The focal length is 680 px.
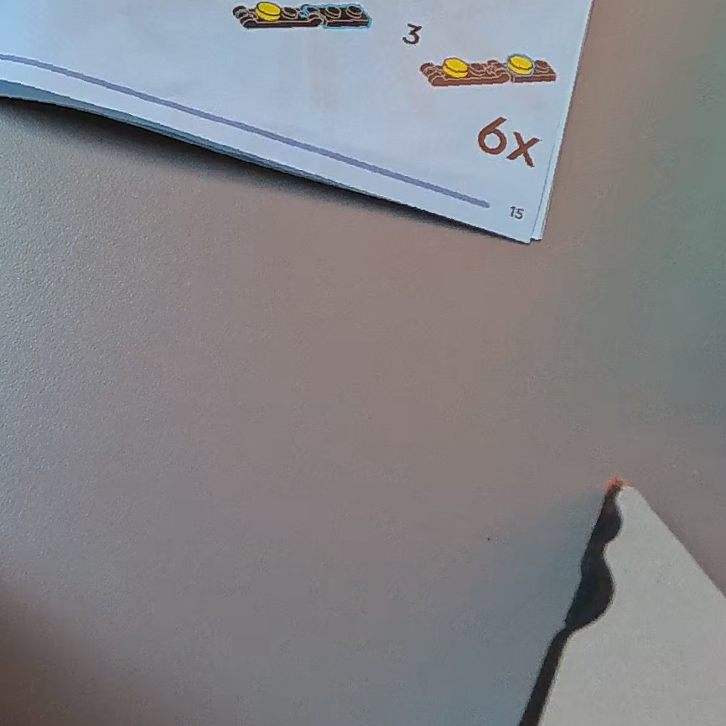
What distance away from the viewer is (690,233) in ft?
0.582

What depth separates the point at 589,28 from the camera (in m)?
0.192

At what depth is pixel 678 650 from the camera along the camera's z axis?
0.089 m

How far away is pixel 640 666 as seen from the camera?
0.279 feet

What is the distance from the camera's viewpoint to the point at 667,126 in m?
0.187

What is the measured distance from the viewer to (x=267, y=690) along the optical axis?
12.1cm

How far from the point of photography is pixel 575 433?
0.155 metres
